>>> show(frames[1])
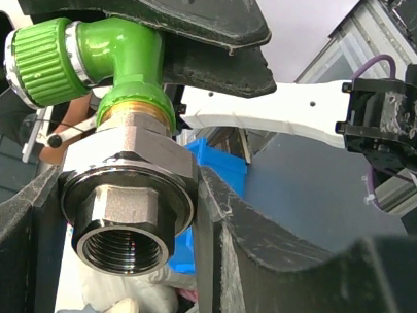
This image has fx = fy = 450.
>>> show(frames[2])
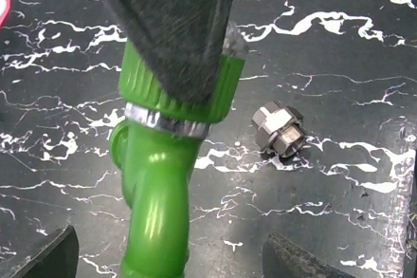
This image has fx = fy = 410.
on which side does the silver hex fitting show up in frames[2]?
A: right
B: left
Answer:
A
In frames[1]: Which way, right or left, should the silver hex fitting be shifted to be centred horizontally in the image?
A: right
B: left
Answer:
A
